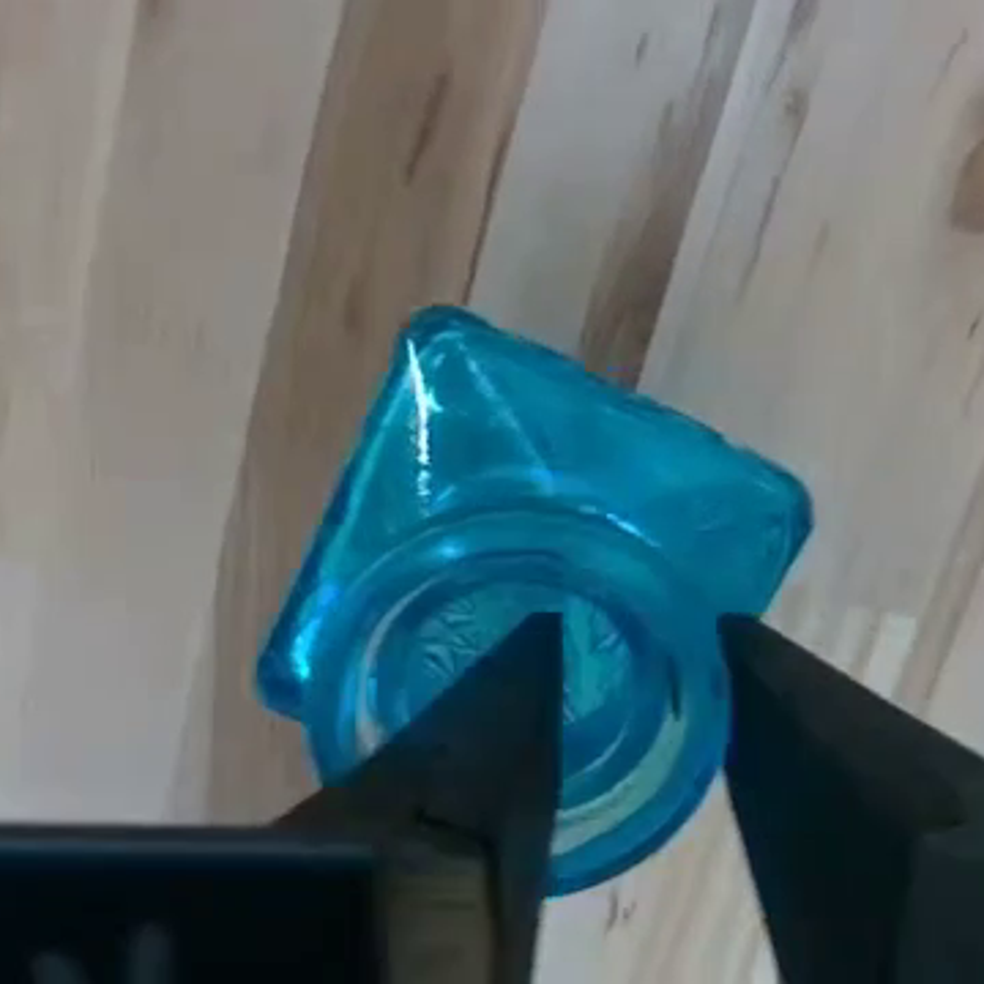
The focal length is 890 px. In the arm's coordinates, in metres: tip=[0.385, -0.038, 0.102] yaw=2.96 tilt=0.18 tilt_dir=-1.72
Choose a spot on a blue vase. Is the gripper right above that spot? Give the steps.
Blue vase: pixel (449, 545)
Spot straight below the gripper: (650, 654)
Error right in the picture ~ -0.024 m
Error up in the picture ~ 0.015 m
Picture right, in the arm's axes = (cos(yaw), sin(yaw)) = (cos(2.96), sin(2.96)) = (-0.984, 0.181)
Picture up, in the arm's axes = (-sin(yaw), cos(yaw)) = (-0.181, -0.984)
Move = error right * picture right + error up * picture up = -0.024 * (-0.984, 0.181) + 0.015 * (-0.181, -0.984) = (0.021, -0.019) m
Target = tip + move = (0.385, -0.038) + (0.021, -0.019) = (0.406, -0.057) m
Length of the move = sqrt(0.021**2 + (-0.019)**2) = 0.028 m
Lined up (within 0.02 m)? 0.028 >= 0.02, so no
